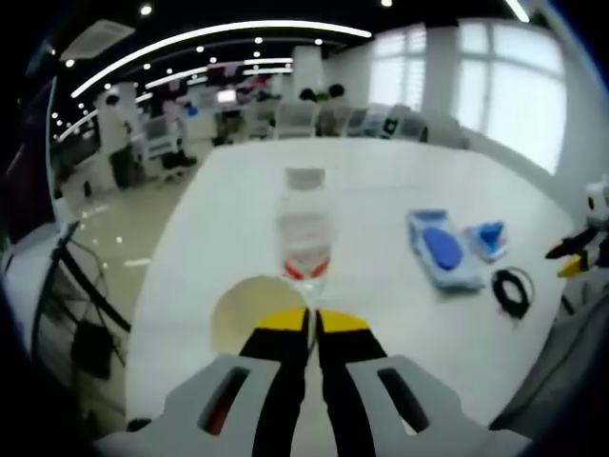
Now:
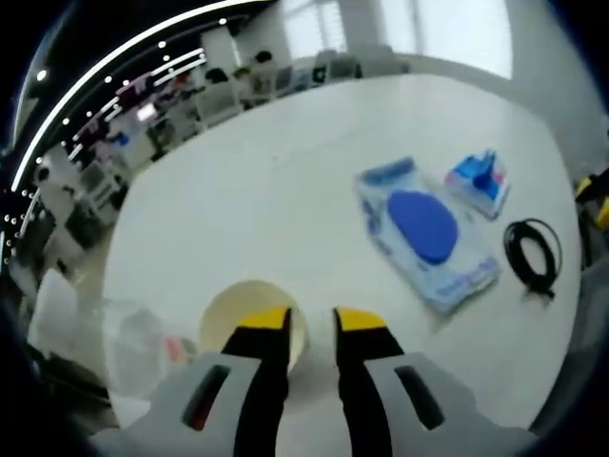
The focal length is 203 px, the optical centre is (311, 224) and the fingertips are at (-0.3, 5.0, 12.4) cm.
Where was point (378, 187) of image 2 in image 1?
[420, 220]
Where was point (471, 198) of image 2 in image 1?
[476, 245]
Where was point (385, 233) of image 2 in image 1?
[419, 245]
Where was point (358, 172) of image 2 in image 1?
[410, 208]
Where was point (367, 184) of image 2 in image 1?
[415, 217]
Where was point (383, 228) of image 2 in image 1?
[419, 242]
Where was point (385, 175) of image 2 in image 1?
[427, 216]
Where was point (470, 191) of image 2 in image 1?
[477, 241]
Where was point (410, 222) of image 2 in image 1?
[435, 244]
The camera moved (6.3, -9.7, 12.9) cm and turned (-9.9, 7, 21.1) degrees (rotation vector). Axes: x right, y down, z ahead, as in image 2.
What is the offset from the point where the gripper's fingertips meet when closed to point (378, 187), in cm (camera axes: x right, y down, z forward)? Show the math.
Same point in image 1: (420, 220)
Lens distortion: too large to triangulate
Estimated depth: about 26.4 cm
Right of the camera: about 9.2 cm
Down from the camera: about -5.2 cm
From the fingertips = (right, down, depth) - fingertips = (9.2, -5.2, 26.4) - (-0.3, 5.0, 12.4) = (9.5, -10.2, 14.0) cm
Is that point where the fingertips would close? no
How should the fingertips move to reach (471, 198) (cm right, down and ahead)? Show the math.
Same point in image 1: (476, 245)
Lens distortion: too large to triangulate
Estimated depth: about 21.3 cm
Right of the camera: about 22.1 cm
Down from the camera: about -3.6 cm
From the fingertips = (right, down, depth) - fingertips = (22.1, -3.6, 21.3) - (-0.3, 5.0, 12.4) = (22.4, -8.6, 8.9) cm
Is that point where the fingertips would close? no
